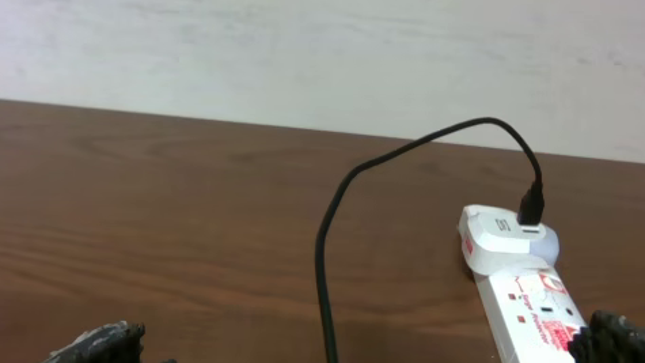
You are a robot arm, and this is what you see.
depth check: the point at [68, 328] vs the point at [136, 347], which is farther
point at [68, 328]
How far from the point at [68, 328] is the point at [306, 159] in m? Just the number.
0.309
Where along the depth axis is the point at [306, 159], counting from the camera in m? Just the number.
0.541
Let me know the depth of the point at [338, 291]. Measure in m. Just the number.
0.345
So how far away from us is the point at [414, 109] in this picture in m? Just the number.
0.603
The point at [338, 346] — depth in m? Just the number.
0.298
Does the point at [182, 279] sit beyond the 0.8 m mark from the camera?
No
